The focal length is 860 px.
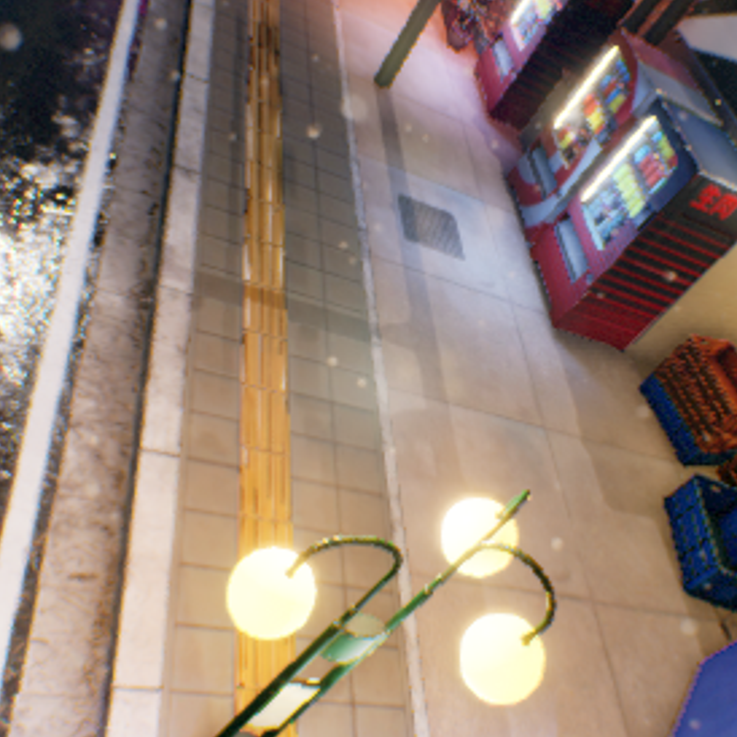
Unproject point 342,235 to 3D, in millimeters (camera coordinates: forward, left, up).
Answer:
(7479, 192, 1184)

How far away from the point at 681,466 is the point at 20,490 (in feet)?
18.2

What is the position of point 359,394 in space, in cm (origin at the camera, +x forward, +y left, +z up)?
(636, 4, -16)

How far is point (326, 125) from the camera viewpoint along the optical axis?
8501 millimetres

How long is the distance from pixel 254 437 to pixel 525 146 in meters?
6.21

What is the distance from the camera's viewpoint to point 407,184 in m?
8.54

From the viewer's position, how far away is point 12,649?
4.45 meters

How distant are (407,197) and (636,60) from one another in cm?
255

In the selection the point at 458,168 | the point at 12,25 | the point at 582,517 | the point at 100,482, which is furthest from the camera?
the point at 458,168

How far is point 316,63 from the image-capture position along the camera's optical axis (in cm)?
919

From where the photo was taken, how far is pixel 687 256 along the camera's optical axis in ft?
24.6

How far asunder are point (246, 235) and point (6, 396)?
2.31 metres

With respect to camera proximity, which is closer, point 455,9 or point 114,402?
point 114,402

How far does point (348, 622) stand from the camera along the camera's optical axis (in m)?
3.13

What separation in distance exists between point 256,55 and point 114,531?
5.50 meters

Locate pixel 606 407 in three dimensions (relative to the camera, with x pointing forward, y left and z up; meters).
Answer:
(7.77, -2.21, -0.33)

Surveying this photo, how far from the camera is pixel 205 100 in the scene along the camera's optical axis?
7.75 meters

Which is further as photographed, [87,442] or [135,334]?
[135,334]

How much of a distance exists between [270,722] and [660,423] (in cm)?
537

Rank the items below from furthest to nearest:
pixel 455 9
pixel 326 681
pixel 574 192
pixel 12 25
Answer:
pixel 455 9
pixel 574 192
pixel 12 25
pixel 326 681

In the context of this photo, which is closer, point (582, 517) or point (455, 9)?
point (582, 517)

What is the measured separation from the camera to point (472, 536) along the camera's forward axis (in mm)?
3082

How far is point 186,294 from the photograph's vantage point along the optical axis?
6163mm
